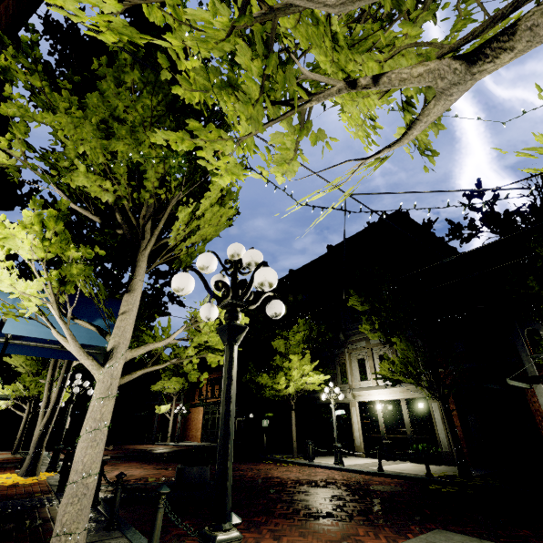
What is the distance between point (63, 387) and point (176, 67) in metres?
12.3

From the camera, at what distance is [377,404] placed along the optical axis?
17383mm

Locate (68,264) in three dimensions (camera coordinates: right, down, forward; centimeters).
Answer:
(-257, -9, 364)

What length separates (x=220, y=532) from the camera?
237 centimetres

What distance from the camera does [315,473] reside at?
1258cm

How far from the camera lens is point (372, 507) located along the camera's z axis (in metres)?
7.39

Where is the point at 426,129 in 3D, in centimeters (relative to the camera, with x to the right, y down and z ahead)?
(109, -100, 206)

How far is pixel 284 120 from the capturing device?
6.83 feet

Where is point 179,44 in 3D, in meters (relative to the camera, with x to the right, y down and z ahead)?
(-0.50, -1.24, 1.56)

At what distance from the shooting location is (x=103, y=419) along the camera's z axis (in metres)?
3.96

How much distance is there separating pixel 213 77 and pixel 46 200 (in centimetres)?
1692

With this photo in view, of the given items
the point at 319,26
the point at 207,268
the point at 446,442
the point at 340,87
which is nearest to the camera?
the point at 340,87

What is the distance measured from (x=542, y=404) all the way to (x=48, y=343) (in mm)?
17385

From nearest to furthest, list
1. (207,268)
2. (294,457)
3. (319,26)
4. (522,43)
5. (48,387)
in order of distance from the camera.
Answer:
(522,43) → (319,26) → (207,268) → (48,387) → (294,457)

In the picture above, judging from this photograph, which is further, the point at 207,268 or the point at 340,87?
the point at 207,268

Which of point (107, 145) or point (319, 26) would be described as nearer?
point (319, 26)

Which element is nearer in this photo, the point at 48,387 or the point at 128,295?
the point at 128,295

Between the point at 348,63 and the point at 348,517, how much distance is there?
27.2 feet

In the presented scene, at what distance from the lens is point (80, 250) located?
148 inches

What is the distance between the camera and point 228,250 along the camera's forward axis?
366 cm

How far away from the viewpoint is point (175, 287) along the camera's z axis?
2.98 metres

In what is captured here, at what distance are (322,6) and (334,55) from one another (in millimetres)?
1521

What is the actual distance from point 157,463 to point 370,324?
1340cm
